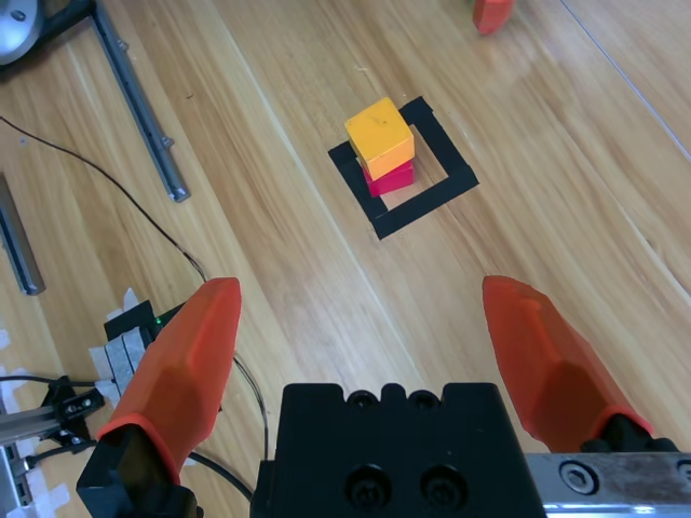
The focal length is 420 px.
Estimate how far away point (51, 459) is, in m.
0.42
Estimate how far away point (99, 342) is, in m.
0.42
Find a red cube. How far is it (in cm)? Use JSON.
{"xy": [402, 177], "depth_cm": 36.5}
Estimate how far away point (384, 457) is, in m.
0.07
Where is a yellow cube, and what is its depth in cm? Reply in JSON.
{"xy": [380, 134], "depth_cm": 31.7}
